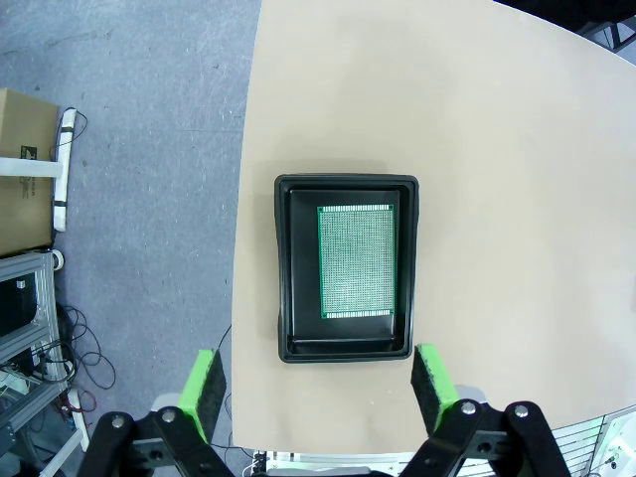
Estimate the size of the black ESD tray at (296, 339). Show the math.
Real size ≈ 18.8 cm
Opposite edges: (346, 175), (346, 361)
Apparent size = 361 - 175 = 186 px
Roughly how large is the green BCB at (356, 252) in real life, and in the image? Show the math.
Real size ≈ 11.9 cm
Opposite edges: (355, 205), (359, 316)
Apparent size = √((359 - 355)² + (316 - 205)²) = 111 px
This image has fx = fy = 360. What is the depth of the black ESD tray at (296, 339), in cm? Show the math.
Distance from the camera = focal length × real size / apparent size = 360 × 18.8 / 186 = 36.4 cm
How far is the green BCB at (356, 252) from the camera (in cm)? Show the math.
Distance from the camera = focal length × real size / apparent size = 360 × 11.9 / 111 = 38.6 cm
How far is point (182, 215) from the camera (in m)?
1.217
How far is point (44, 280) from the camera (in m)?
1.085
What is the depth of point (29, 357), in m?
1.031
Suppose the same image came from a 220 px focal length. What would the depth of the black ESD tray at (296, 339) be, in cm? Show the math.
Distance from the camera = focal length × real size / apparent size = 220 × 18.8 / 186 = 22.2 cm
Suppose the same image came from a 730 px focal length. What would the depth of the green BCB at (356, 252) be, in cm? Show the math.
Distance from the camera = focal length × real size / apparent size = 730 × 11.9 / 111 = 78.3 cm
